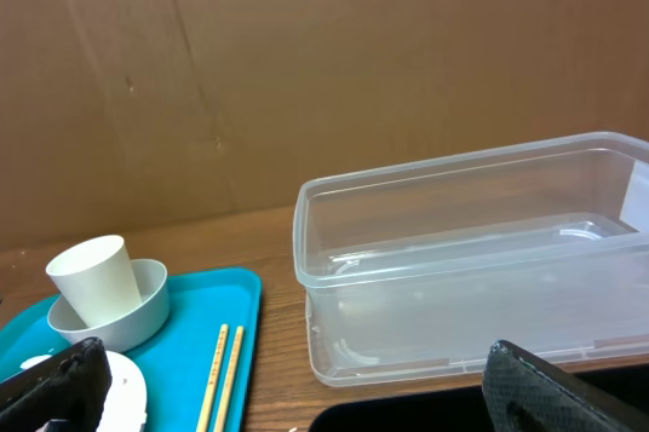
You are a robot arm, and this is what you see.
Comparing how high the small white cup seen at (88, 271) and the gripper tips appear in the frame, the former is higher.
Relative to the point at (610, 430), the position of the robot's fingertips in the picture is higher.
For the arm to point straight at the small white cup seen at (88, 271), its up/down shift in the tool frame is 13.0 centimetres down.
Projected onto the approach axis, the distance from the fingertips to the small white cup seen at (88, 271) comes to 24.0 centimetres.
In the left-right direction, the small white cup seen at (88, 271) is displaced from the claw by 19.6 centimetres to the left.
